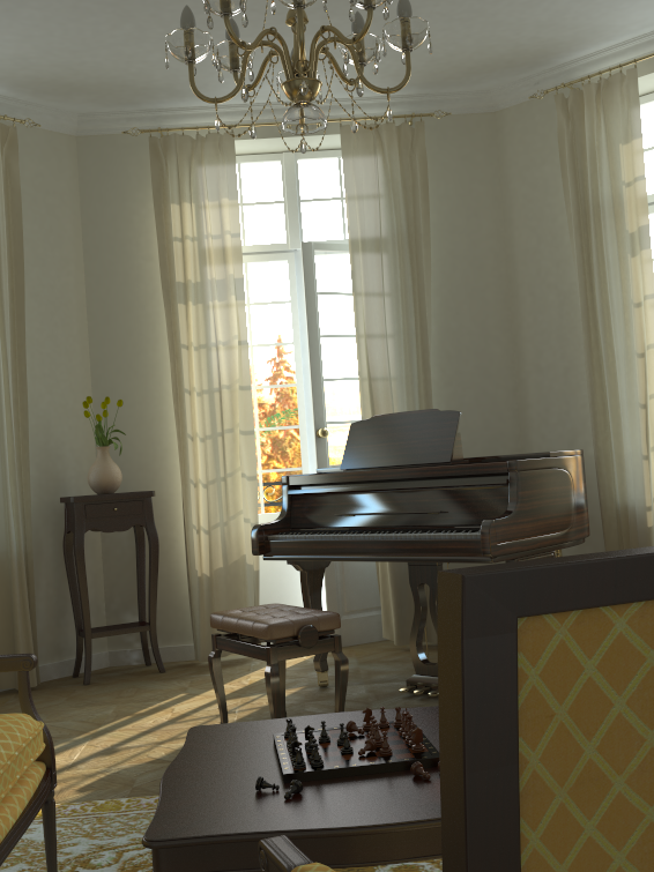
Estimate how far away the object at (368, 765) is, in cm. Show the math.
Opposite edges: (276, 759), (432, 743)
Physical size ≈ 37.6 cm
Size in pixels = sqrt((432 - 276)^2 + (759 - 743)^2) = 157 px
Focal length ≈ 1020 px
Depth = focal length * physical size / size in pixels = 1020 * 37.6 / 157 = 244.3 cm
